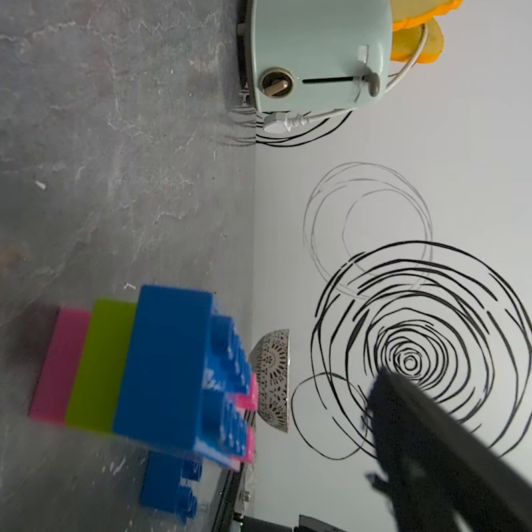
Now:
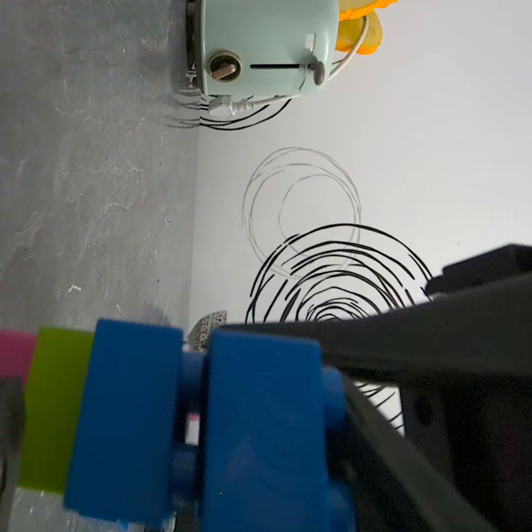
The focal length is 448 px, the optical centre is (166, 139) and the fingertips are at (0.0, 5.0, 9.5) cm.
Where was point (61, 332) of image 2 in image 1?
[111, 303]
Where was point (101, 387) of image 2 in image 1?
[140, 342]
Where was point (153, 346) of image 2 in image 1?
[191, 309]
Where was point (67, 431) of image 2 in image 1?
[114, 383]
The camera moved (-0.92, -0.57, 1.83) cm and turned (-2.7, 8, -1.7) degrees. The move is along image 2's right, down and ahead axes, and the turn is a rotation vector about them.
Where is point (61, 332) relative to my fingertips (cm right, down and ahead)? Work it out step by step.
In image 1: (111, 303)
Lens distortion: small
Without the rotation = (111, 303) rotated by (2.7, -8, 1.7) degrees = (43, 281)
Parallax in y = 281 − 332 = -51 px
Pixels from centre = 281 − 139 = 142 px
Depth = (focal length × move down − pixels from centre × move ahead) / parallax = (448 × (-0.57) − 142 × 1.83) / (-51) = (-255.36 − 259.86) / (-51) = -515.22 / (-51) = 10.1 cm
Right of the camera ≈ -2.4 cm
Down from the camera ≈ 4.1 cm
From the fingertips = (right, down, depth) − fingertips = (-2.4, 4.1, 10.1) − (0.0, 5.0, 9.5) = (-2.4, -0.9, 0.6) cm
Between the fingers? maybe
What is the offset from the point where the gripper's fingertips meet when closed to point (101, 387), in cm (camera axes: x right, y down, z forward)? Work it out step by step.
In image 1: (140, 342)
Lens distortion: small
Without the rotation = (140, 342) rotated by (2.7, -8, 1.7) degrees = (72, 319)
Parallax in y = 319 − 387 = -68 px
Pixels from centre = 319 − 139 = 180 px
Depth = (focal length × move down − pixels from centre × move ahead) / parallax = (448 × (-0.57) − 180 × 1.83) / (-68) = (-255.36 − 329.4) / (-68) = -584.76 / (-68) = 8.6 cm
Right of the camera ≈ -1.2 cm
Down from the camera ≈ 4.4 cm
From the fingertips = (right, down, depth) − fingertips = (-1.2, 4.4, 8.6) − (0.0, 5.0, 9.5) = (-1.2, -0.6, -0.9) cm
Between the fingers? yes
